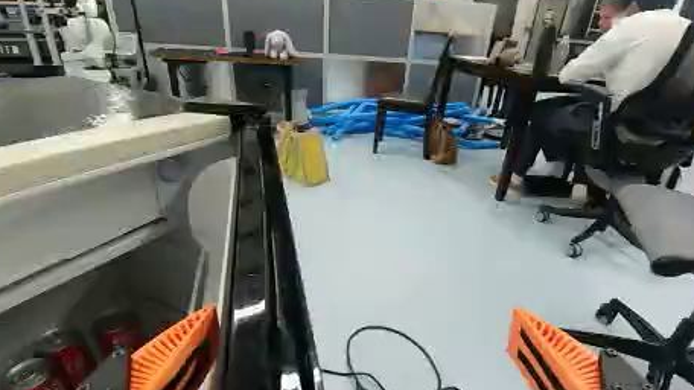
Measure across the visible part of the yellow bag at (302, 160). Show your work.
True size ~ 34.3 cm
Edge pixels: (297, 129), (306, 183)
Apparent size = sqrt((306 - 297)**2 + (183 - 129)**2) = 55 px
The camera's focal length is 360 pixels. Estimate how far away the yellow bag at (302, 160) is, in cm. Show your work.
Distance = focal length * true size / apparent size = 360 * 34.3 / 55 = 224.5 cm
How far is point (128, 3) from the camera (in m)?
2.755
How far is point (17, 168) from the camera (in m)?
0.271
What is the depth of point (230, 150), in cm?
46.3
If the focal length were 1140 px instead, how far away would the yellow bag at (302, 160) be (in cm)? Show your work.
Distance = focal length * true size / apparent size = 1140 * 34.3 / 55 = 710.9 cm
